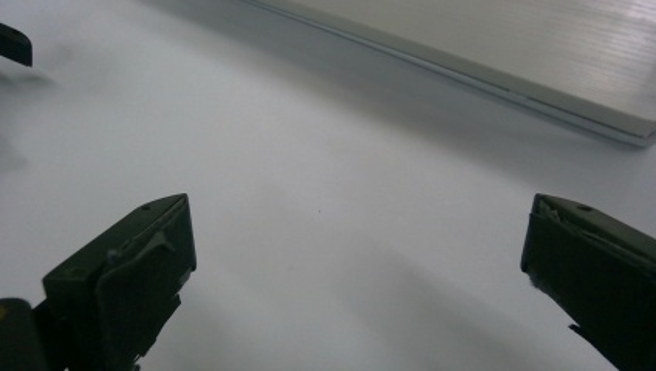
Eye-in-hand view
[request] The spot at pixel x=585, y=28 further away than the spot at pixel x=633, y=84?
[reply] Yes
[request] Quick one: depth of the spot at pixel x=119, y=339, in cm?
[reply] 6.1
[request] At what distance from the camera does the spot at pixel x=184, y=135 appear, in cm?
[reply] 20.3
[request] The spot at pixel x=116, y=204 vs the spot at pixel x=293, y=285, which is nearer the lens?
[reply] spot at pixel x=293, y=285
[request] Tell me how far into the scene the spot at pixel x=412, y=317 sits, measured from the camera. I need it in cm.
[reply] 13.1
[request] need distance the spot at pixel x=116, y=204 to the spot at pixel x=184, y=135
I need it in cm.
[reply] 5.4
